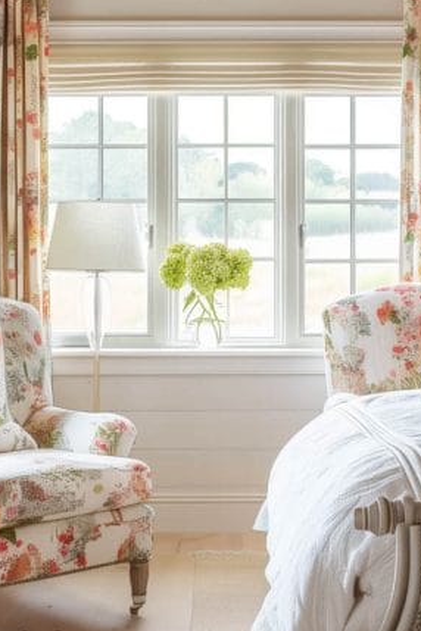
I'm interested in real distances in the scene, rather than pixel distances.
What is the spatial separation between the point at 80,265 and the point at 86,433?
71cm

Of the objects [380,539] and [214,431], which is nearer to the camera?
[380,539]

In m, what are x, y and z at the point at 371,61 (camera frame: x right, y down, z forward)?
(0.67, -1.06, 5.04)

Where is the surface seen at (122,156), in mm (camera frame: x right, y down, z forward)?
(-372, -677, 5216)

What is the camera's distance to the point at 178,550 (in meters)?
4.80

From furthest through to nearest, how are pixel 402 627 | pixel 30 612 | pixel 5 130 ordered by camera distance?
pixel 5 130, pixel 30 612, pixel 402 627

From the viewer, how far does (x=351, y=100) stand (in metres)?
5.19

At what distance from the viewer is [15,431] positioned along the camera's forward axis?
4.05 m

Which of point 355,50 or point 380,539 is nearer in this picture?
point 380,539

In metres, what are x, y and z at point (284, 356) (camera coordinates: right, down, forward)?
(0.31, 0.17, 5.05)

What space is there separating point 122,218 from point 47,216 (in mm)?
581

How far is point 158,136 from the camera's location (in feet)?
17.0

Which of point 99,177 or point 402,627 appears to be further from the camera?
point 99,177

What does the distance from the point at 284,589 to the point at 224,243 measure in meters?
2.95

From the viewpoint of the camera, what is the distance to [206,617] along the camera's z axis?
13.0 feet

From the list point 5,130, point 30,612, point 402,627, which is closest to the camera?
point 402,627

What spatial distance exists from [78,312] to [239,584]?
57.5 inches

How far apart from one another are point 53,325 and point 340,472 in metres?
2.87

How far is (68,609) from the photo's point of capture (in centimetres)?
406

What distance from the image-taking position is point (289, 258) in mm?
5192

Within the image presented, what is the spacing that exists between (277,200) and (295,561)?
3001mm

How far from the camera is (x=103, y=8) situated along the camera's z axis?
5059mm

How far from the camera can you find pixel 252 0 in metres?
5.03
